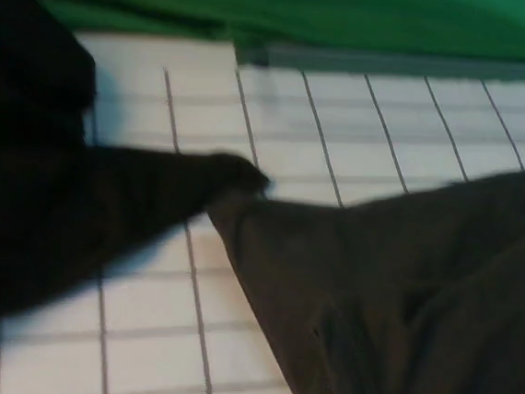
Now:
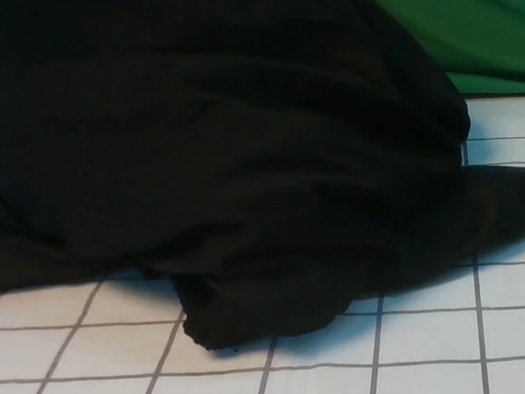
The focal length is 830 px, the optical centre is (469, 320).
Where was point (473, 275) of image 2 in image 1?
[98, 290]
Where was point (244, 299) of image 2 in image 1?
out of view
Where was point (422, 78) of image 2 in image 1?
[34, 63]
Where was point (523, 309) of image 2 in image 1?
[147, 337]
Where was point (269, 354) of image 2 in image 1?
out of view
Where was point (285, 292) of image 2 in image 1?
out of view
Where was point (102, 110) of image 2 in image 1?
out of view
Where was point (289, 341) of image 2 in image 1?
out of view
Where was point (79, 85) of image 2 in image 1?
out of view
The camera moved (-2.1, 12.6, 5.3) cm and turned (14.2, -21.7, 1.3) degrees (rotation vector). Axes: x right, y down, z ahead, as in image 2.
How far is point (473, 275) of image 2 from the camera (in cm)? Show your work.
Match in image 1: (98, 290)
Lens distortion: small
With the camera's turn undone = (98, 290) rotated by (-14.2, 21.7, -1.3) degrees = (433, 499)
Disparity in y = 499 - 275 = 224 px
Pixels from centre = 499 - 320 = 179 px
Depth = (focal length * move down - pixels from centre * move ahead) / disparity = (830 * 12.6 - 179 * 5.3) / 224 = (10458 - 948.7) / 224 = 9509.3 / 224 = 42.5 cm
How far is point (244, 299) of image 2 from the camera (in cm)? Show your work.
Match in image 1: out of view, so can't triangulate
Estimated depth: about 34.9 cm
